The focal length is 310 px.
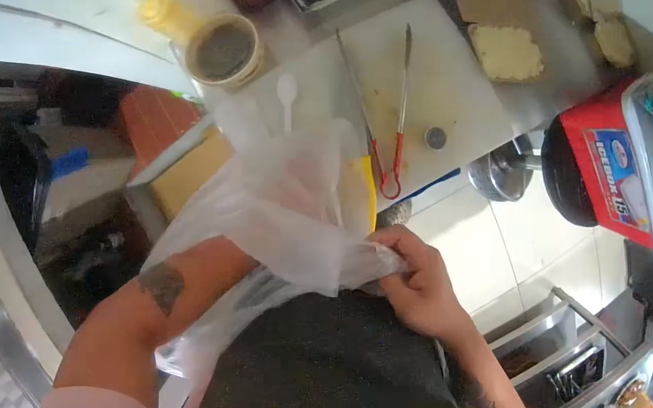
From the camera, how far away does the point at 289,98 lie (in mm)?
490

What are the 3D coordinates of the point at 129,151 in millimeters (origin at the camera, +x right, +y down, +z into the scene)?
(-751, -228, 1021)

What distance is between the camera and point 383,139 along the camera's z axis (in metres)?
0.499

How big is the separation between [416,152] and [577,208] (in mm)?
592

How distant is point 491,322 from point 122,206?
1.785m

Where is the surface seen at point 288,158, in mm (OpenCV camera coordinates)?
(-47, -57, 385)

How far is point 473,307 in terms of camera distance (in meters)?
1.305

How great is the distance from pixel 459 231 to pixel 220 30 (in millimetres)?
1230

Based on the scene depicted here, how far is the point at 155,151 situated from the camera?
108.5cm

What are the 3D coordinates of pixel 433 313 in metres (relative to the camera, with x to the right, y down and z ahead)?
(0.104, 0.102, 0.275)

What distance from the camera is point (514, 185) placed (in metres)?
1.189

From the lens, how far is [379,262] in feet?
0.932

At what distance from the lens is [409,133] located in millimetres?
489

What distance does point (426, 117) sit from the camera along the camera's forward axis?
48.3 cm

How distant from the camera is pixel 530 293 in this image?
133.9 centimetres
